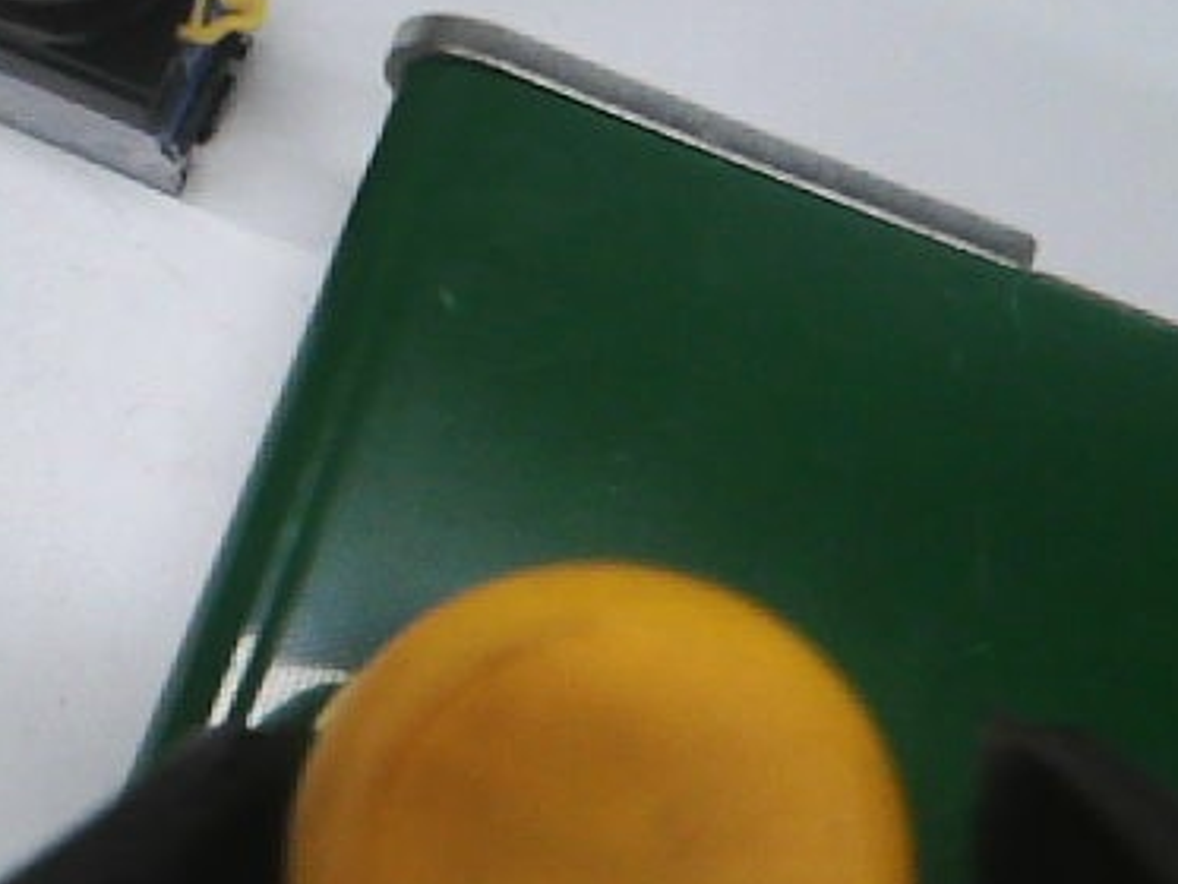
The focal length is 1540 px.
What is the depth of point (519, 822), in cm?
9.6
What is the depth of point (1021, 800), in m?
0.114
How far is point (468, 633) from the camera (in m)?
0.100
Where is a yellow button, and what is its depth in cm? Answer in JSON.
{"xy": [601, 844], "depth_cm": 9.6}
